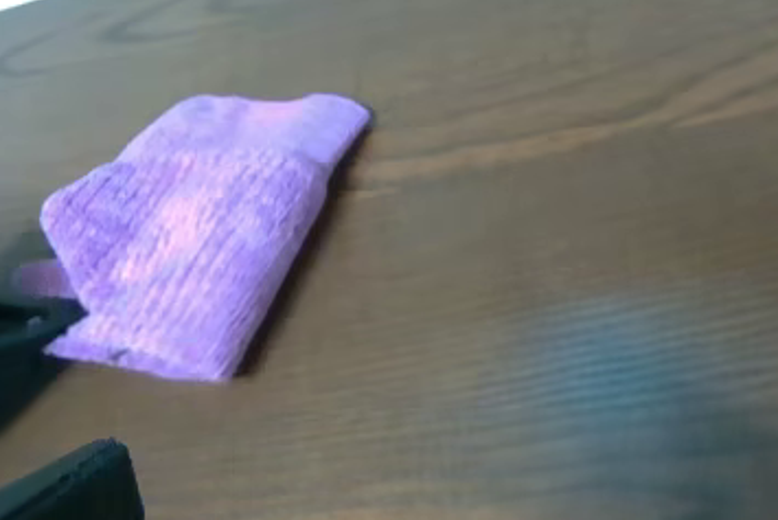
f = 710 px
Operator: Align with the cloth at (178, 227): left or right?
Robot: left
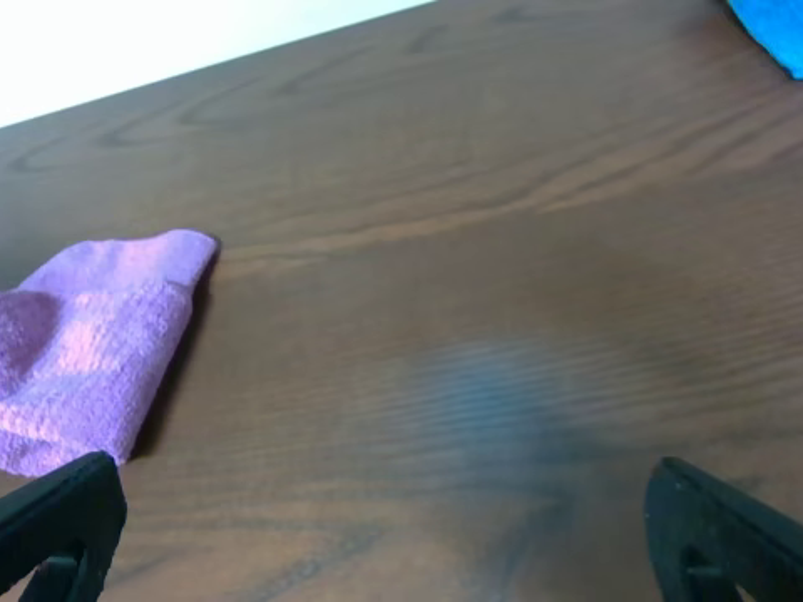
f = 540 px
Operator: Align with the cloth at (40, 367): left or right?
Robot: left
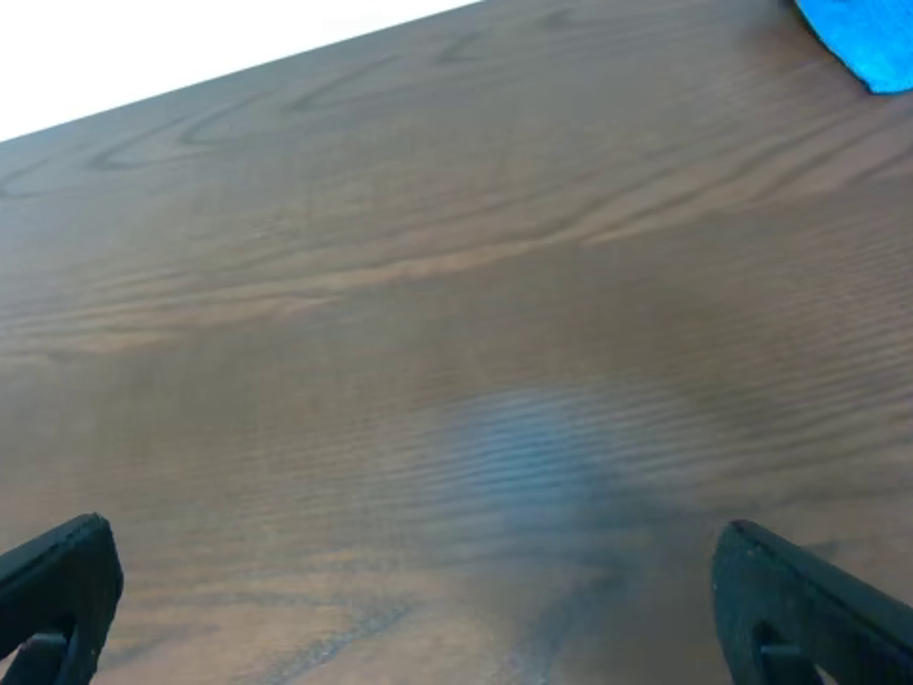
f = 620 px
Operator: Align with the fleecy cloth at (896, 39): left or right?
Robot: right
